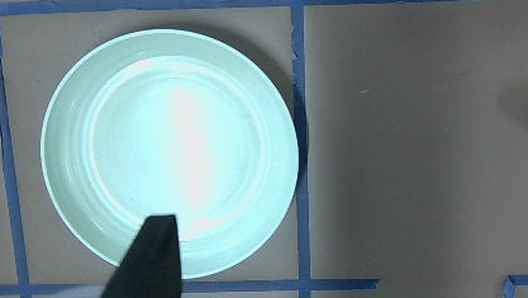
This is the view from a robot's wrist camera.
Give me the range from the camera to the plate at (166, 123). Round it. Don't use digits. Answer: forty-six centimetres
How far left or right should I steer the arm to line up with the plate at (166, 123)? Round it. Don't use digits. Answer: left thirteen centimetres
